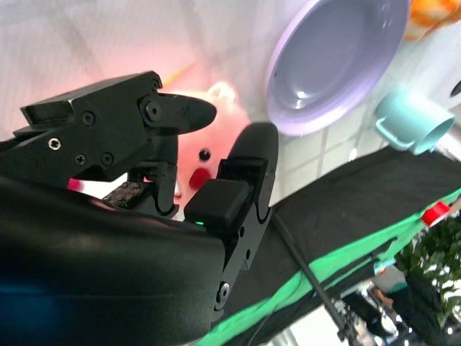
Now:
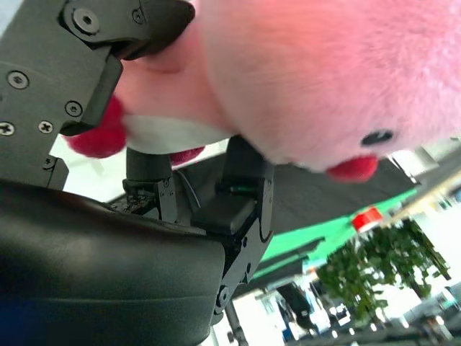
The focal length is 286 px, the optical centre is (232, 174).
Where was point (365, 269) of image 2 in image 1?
[429, 266]
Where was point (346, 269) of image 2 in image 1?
[409, 269]
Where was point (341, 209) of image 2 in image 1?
[410, 208]
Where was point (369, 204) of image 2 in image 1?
[437, 198]
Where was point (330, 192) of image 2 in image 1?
[395, 195]
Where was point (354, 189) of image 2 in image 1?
[418, 188]
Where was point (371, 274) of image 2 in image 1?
[437, 271]
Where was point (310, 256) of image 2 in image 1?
[381, 257]
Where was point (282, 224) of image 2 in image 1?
[357, 230]
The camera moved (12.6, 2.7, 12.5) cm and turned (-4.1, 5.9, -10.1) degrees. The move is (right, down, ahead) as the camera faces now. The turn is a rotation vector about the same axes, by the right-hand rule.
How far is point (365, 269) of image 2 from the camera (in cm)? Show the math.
In image 1: (429, 266)
Lens distortion: small
With the camera's turn undone = (429, 266) rotated by (4.1, -5.9, 10.1) degrees = (369, 267)
Disparity in x = 369 - 365 = 4 px, too small to triangulate
Depth ≈ 355.3 cm
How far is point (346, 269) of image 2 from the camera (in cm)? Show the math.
In image 1: (409, 269)
Lens distortion: small
With the camera's turn undone = (409, 269) rotated by (4.1, -5.9, 10.1) degrees = (351, 267)
Disparity in x = 351 - 346 = 5 px, too small to triangulate
Depth ≈ 353.5 cm
